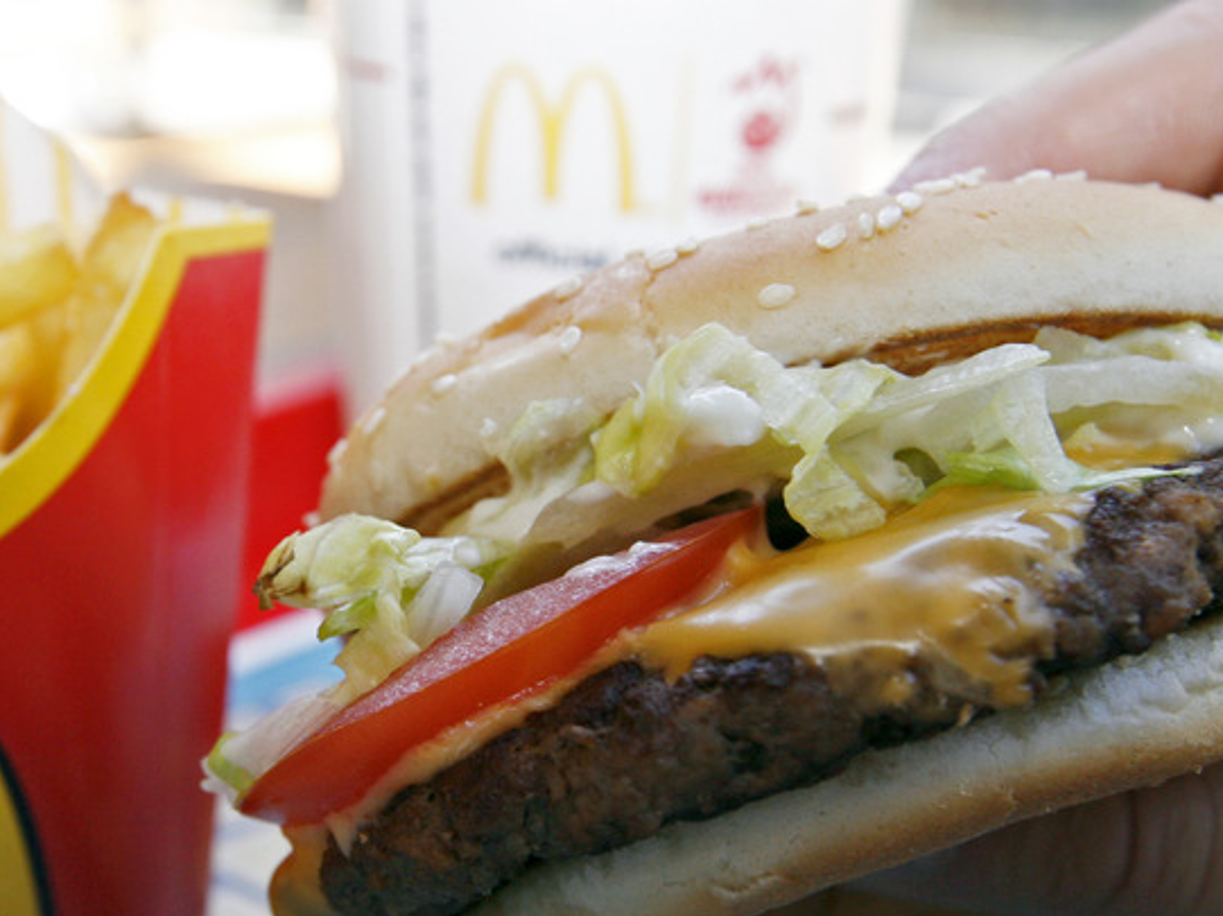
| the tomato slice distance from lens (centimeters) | 17 |
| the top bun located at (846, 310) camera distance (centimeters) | 18 |
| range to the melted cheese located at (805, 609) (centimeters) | 16 |
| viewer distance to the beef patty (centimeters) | 16 |
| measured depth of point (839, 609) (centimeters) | 16 |
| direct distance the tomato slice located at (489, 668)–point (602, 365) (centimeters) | 3 |
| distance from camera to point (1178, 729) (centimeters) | 17 |
